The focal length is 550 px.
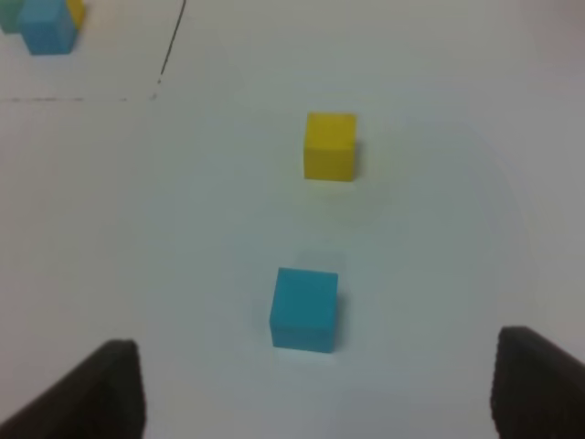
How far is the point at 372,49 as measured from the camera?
563mm

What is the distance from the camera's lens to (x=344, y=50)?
0.563 m

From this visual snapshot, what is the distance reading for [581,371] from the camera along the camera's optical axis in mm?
95

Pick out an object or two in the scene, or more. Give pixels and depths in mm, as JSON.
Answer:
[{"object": "yellow cube", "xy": [329, 147], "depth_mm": 429}, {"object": "sky-blue cube", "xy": [303, 310], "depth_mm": 341}]

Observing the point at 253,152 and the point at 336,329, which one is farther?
the point at 253,152

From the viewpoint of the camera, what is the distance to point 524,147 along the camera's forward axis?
18.65 inches

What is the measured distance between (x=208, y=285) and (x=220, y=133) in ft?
0.518

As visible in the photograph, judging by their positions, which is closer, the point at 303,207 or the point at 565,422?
the point at 565,422

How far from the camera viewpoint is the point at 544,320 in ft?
1.229

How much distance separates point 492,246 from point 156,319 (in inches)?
9.81

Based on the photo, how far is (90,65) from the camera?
0.557 m

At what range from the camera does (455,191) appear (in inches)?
17.56

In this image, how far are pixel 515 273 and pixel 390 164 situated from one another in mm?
134

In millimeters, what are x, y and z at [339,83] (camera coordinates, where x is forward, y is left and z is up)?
(532, -47, 134)

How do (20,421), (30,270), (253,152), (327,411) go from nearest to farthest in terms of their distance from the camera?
1. (20,421)
2. (327,411)
3. (30,270)
4. (253,152)

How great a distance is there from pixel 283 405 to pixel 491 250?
0.191m

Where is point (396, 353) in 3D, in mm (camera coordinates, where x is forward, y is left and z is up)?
(362, -69, -85)

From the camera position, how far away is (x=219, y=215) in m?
0.436
